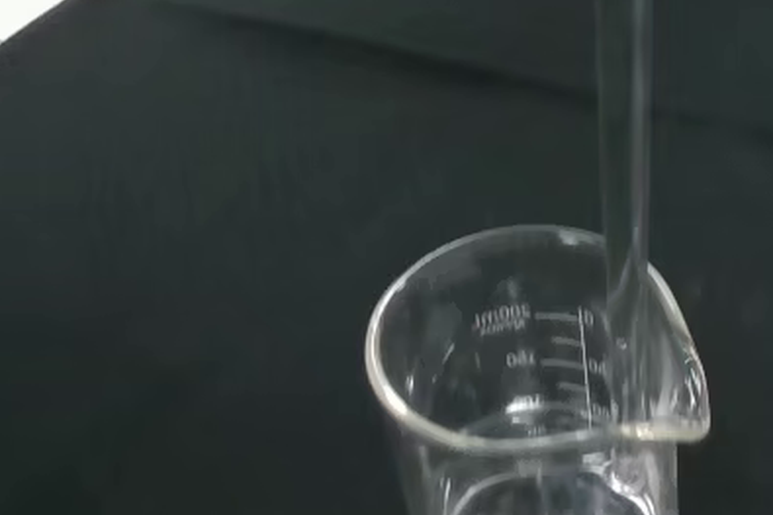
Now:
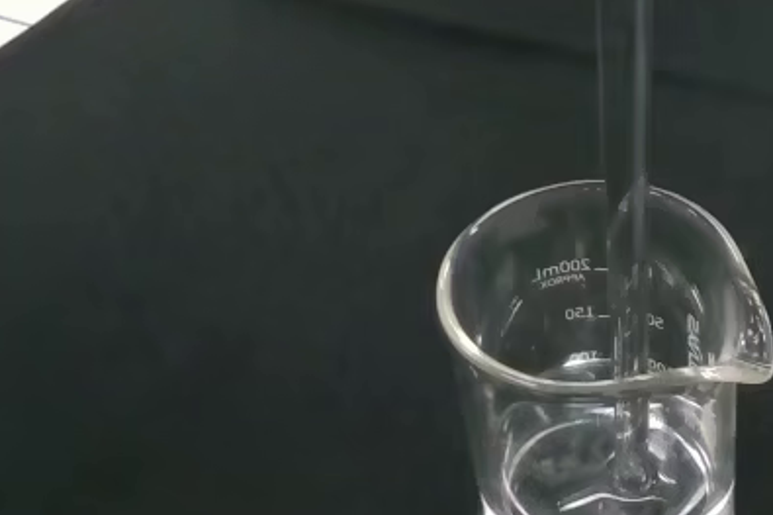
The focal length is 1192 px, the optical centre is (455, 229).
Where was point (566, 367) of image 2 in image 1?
[508, 412]
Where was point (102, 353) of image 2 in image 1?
[45, 395]
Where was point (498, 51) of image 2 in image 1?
[455, 81]
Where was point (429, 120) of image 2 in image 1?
[384, 152]
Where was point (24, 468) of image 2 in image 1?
out of view
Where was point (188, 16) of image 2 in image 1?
[145, 45]
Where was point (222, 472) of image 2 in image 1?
out of view
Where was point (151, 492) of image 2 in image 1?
out of view
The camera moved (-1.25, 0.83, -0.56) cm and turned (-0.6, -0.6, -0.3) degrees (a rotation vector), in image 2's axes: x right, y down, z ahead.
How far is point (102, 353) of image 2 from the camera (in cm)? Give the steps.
Same point in image 1: (45, 395)
Lens distortion: small
With the camera's turn undone = (45, 395) rotated by (0.6, 0.6, 0.3) degrees = (59, 380)
Parallax in x = 59 - 102 = -43 px
Pixels from centre = 59 - 455 = -396 px
Depth = (focal length × move right - pixels from centre × move ahead) / parallax = (1192 × (-1.25) - (-396) × (-0.56)) / (-43) = (-1490 - 221.76) / (-43) = -1711.76 / (-43) = 39.8 cm
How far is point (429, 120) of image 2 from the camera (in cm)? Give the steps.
Same point in image 1: (384, 152)
Lens distortion: small
With the camera's turn undone = (384, 152) rotated by (0.6, 0.6, 0.3) degrees = (397, 139)
Parallax in x = 397 - 429 = -32 px
Pixels from centre = 397 - 455 = -58 px
Depth = (focal length × move right - pixels from centre × move ahead) / parallax = (1192 × (-1.25) - (-58) × (-0.56)) / (-32) = (-1490 - 32.48) / (-32) = -1522.48 / (-32) = 47.6 cm
